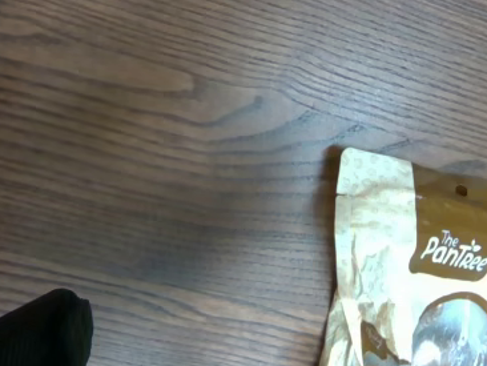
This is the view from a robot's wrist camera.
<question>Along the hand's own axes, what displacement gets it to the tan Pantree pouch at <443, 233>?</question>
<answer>right by 8.2 centimetres, down by 6.5 centimetres and forward by 12.4 centimetres</answer>
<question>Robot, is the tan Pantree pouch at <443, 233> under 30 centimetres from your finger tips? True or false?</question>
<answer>true</answer>
